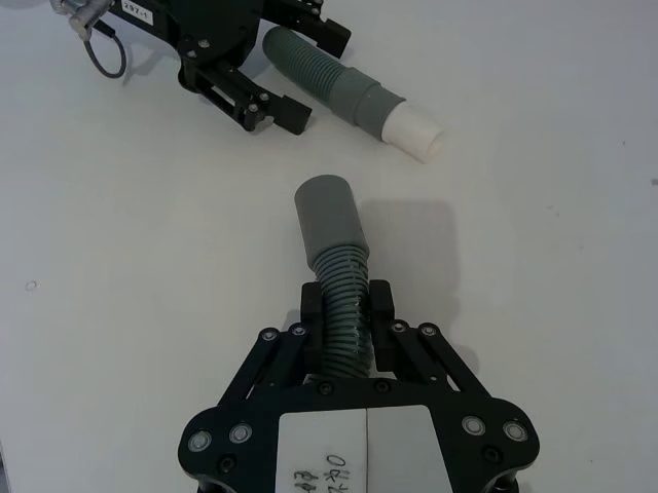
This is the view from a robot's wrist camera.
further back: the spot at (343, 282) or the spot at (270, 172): spot at (270, 172)
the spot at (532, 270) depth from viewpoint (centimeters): 19.4
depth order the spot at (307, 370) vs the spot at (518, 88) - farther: spot at (518, 88)
